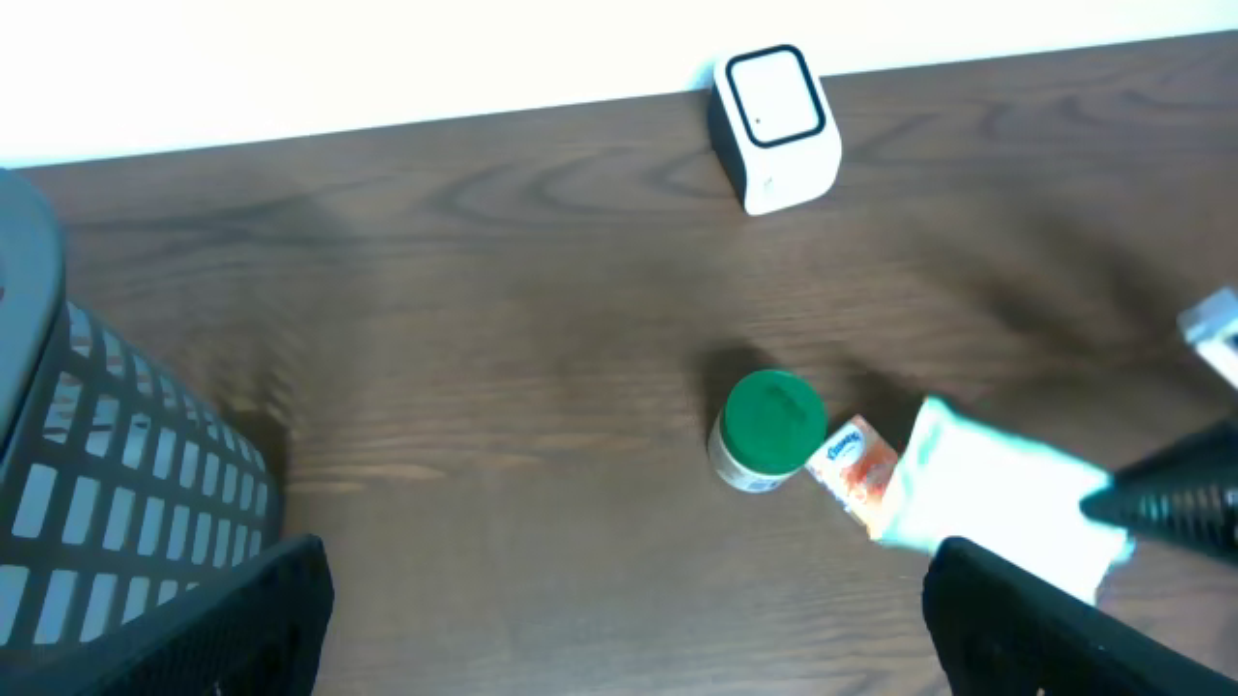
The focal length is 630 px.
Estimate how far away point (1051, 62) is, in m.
0.65
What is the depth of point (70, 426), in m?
0.25
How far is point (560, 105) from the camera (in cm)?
62.4
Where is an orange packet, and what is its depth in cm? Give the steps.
Position in the image: (854, 463)
Opposite edges: (839, 499), (893, 449)
Size in the image = sqrt((893 - 839)^2 + (499 - 449)^2) = 74 px
Physical size ≈ 5.4 cm
Depth = focal length * physical size / size in the image = 630 * 5.4 / 74 = 46.0 cm
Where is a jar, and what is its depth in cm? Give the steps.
Position in the image: (766, 435)
Opposite edges: (727, 397), (802, 464)
Size in the image = sqrt((802 - 727)^2 + (464 - 397)^2) = 101 px
Physical size ≈ 6.3 cm
Depth = focal length * physical size / size in the image = 630 * 6.3 / 101 = 39.3 cm
